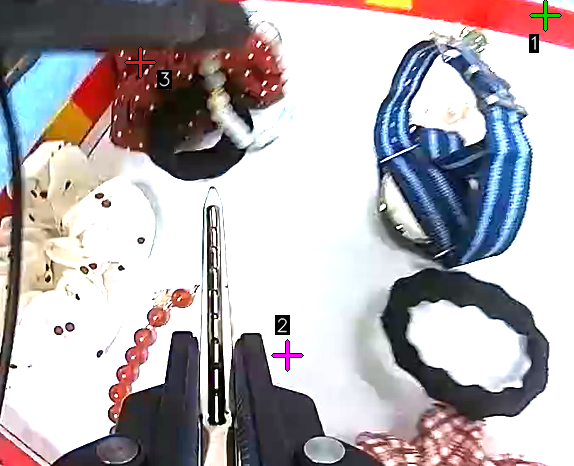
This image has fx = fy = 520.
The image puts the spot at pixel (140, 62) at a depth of 225 mm.
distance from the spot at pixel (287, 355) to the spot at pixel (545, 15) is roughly 186 mm
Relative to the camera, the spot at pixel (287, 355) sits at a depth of 177 mm.
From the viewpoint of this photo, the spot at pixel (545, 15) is 203 mm away.
